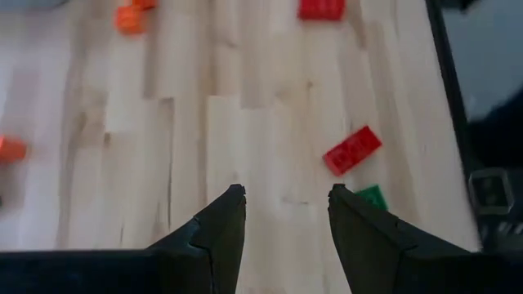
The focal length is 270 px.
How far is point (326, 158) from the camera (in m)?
0.311
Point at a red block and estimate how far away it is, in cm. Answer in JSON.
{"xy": [353, 150], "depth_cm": 31.1}
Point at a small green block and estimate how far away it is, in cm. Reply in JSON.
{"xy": [371, 194], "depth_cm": 29.9}
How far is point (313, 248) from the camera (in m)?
0.305
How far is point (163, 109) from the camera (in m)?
0.343
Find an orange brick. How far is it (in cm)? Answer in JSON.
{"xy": [129, 15], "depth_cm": 35.2}
